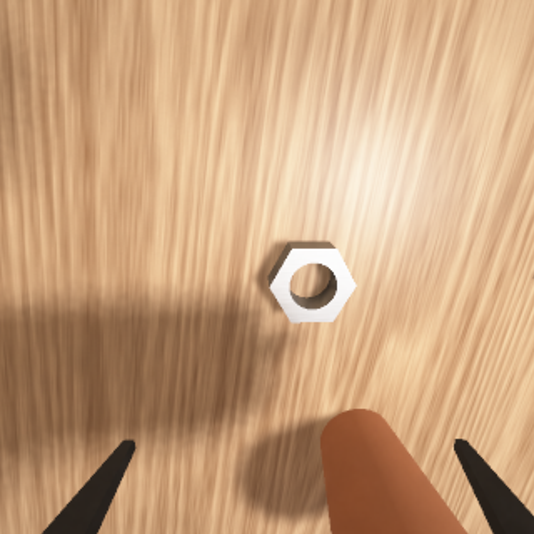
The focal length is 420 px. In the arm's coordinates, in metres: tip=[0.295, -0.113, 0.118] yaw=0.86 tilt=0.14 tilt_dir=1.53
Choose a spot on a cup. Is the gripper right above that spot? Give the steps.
Cup: at (379, 484)
Spot straight below the gripper: (273, 321)
Error right in the picture ≈ 0.045 m
Error up in the picture ≈ -0.056 m
Picture right, in the arm's axes = (cos(yaw), sin(yaw)) = (cos(0.86), sin(0.86)) = (0.652, 0.758)
Picture up, in the arm's axes = (-sin(yaw), cos(yaw)) = (-0.758, 0.652)
Move = error right × picture right + error up × picture up = 0.045 × (0.652, 0.758) + (-0.056) × (-0.758, 0.652) = (0.072, -0.002) m
Goal = tip + move = (0.295, -0.113) + (0.072, -0.002) = (0.367, -0.115) m
Length of the move = √(0.072² + (-0.002)²) = 0.072 m
Lined up (within 0.02 m)? 0.072 ≥ 0.02, so no
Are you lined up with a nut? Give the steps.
Nut: at (326, 297)
Spot straight below the gripper: (273, 321)
Error right in the picture ≈ 0.029 m
Error up in the picture ≈ 0.017 m
Picture right, in the arm's axes = (cos(yaw), sin(yaw)) = (cos(0.86), sin(0.86)) = (0.652, 0.758)
Picture up, in the arm's axes = (-sin(yaw), cos(yaw)) = (-0.758, 0.652)
Move = error right × picture right + error up × picture up = 0.029 × (0.652, 0.758) + 0.017 × (-0.758, 0.652) = (0.006, 0.033) m
Goal = tip + move = (0.295, -0.113) + (0.006, 0.033) = (0.301, -0.080) m
Length of the move = √(0.006² + 0.033²) = 0.034 m
Lined up (within 0.02 m)? 0.034 ≥ 0.02, so no
